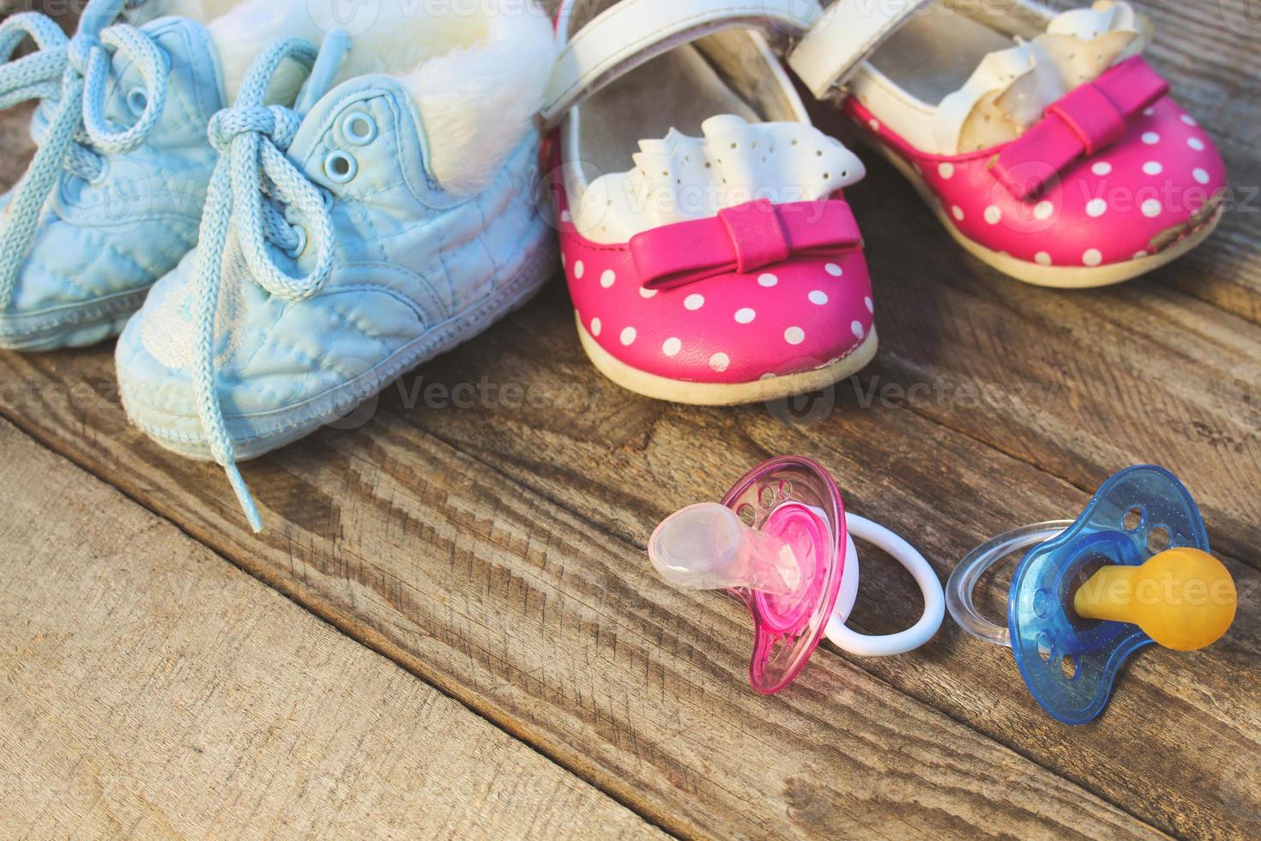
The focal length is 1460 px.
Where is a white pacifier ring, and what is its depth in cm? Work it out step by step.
Location: (851, 594)
Edges: (877, 523), (890, 656)
Size in the image = √((890 - 877)² + (656 - 523)²) = 134 px
True size ≈ 2.4 cm
Distance = focal length × true size / size in the image = 1460 × 2.4 / 134 = 26.1 cm
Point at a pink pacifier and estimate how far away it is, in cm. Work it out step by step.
Location: (789, 565)
Edges: (671, 515), (933, 633)
Size in the image = √((933 - 671)² + (633 - 515)²) = 287 px
True size ≈ 5.2 cm
Distance = focal length × true size / size in the image = 1460 × 5.2 / 287 = 26.5 cm
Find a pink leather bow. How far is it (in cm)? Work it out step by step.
Location: (742, 239)
Edges: (636, 260), (853, 220)
Size in the image = √((853 - 636)² + (260 - 220)²) = 221 px
True size ≈ 4.5 cm
Distance = focal length × true size / size in the image = 1460 × 4.5 / 221 = 29.7 cm
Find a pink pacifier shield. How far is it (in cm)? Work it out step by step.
Location: (816, 553)
Edges: (781, 688), (796, 456)
Size in the image = √((796 - 781)² + (688 - 456)²) = 232 px
True size ≈ 4.2 cm
Distance = focal length × true size / size in the image = 1460 × 4.2 / 232 = 26.4 cm
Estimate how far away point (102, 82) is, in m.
0.310
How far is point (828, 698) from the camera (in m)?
0.272
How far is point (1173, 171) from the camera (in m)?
0.322
